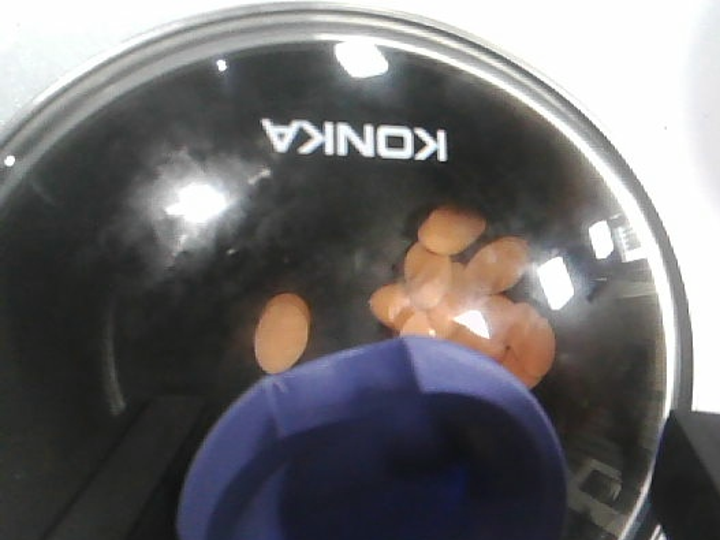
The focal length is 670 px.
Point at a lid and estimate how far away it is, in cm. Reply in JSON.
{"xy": [343, 205], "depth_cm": 22.8}
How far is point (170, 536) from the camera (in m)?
0.08
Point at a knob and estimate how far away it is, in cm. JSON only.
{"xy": [376, 494], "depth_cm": 9.5}
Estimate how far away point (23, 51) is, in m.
0.20
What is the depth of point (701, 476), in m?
0.09
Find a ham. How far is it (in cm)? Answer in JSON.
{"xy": [465, 290], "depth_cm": 23.3}
